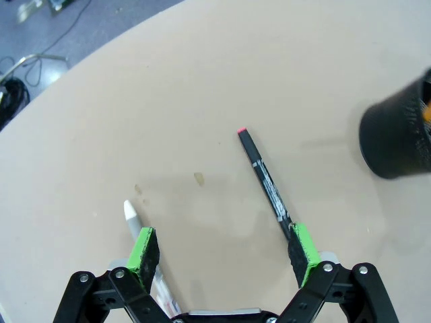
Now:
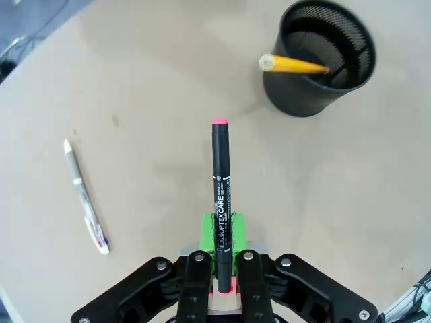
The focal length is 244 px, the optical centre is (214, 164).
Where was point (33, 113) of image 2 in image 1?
[71, 159]
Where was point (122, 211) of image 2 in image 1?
[209, 289]
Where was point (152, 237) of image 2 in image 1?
hidden
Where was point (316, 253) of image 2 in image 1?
[397, 304]
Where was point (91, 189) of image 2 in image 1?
[165, 265]
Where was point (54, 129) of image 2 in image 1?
[106, 184]
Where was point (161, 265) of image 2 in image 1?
on the gripper
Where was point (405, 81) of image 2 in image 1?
out of view
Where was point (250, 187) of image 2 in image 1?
[353, 253]
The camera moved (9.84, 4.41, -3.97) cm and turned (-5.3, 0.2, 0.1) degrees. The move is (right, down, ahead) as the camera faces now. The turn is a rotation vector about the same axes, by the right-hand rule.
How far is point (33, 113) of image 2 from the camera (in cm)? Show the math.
Match in image 1: (71, 159)
Lens distortion: too large to triangulate
Depth ≈ 26.7 cm
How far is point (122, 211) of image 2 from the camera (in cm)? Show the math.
Match in image 1: (209, 289)
Lens distortion: too large to triangulate
Depth ≈ 25.9 cm
